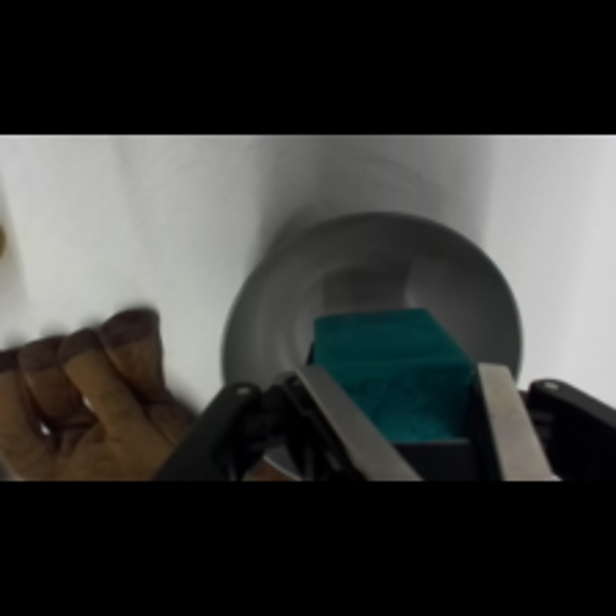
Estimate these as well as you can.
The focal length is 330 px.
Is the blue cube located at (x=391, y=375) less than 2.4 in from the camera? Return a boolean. False
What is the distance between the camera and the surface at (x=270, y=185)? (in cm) Approx. 21.6 cm
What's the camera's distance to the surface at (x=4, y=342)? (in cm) Approx. 23.7 cm
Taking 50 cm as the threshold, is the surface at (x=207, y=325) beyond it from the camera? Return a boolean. False
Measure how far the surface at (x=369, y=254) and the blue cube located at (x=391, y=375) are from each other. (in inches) Approx. 4.5 in
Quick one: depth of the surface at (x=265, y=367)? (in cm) Approx. 21.9 cm
